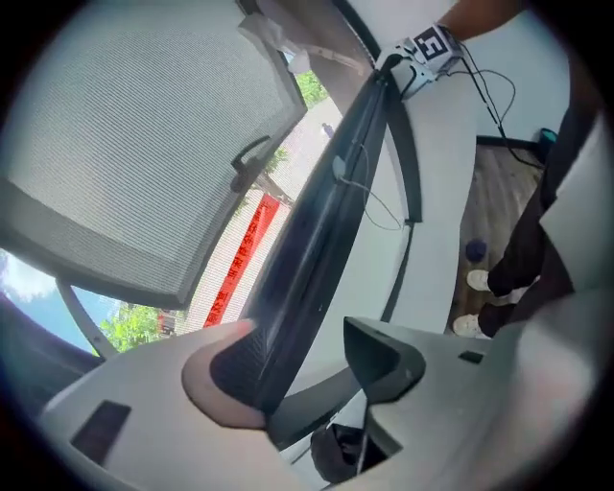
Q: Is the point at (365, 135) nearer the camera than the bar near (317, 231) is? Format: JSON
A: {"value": false}
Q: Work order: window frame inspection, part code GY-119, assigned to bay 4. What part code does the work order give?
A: GY-119
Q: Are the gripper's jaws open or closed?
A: Open
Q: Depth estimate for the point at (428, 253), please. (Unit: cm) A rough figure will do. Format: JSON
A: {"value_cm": 73}
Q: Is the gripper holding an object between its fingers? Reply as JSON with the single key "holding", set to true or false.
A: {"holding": false}
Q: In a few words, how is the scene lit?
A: Bright daylight from outside
